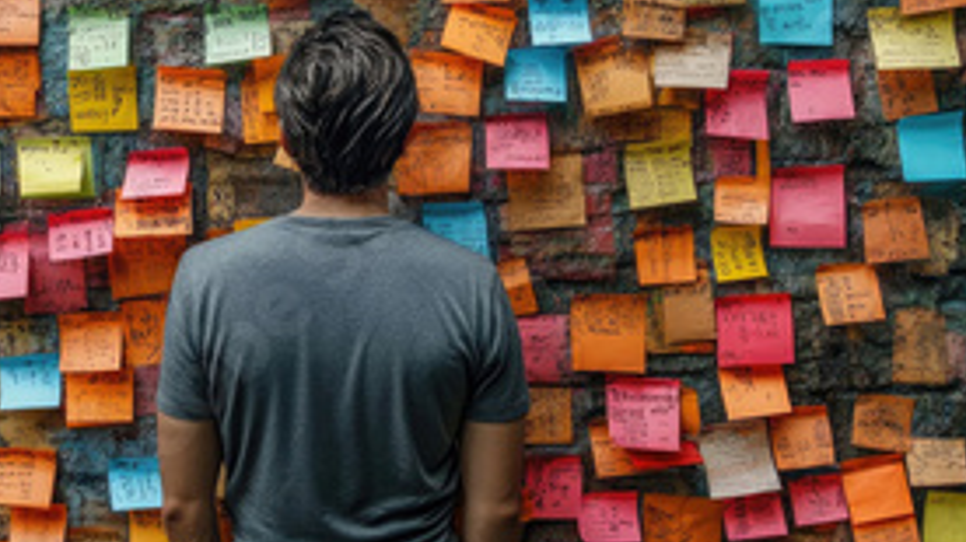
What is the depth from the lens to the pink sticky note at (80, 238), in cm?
236.5
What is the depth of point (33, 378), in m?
2.39
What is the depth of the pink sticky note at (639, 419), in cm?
233.0
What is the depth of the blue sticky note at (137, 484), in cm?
236.9
